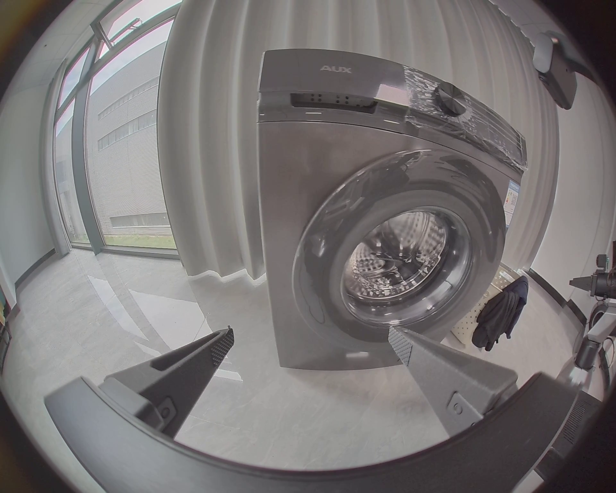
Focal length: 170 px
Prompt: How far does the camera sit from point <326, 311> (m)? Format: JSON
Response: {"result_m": 0.332}

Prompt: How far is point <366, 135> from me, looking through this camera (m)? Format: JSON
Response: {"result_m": 0.204}

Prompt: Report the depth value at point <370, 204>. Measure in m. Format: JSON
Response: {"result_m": 0.234}

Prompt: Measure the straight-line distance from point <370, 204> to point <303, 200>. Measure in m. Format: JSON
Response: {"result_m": 0.101}

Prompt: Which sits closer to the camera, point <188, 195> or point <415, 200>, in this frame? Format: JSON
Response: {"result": "point <415, 200>"}

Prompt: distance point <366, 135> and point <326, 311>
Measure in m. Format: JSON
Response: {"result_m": 0.322}

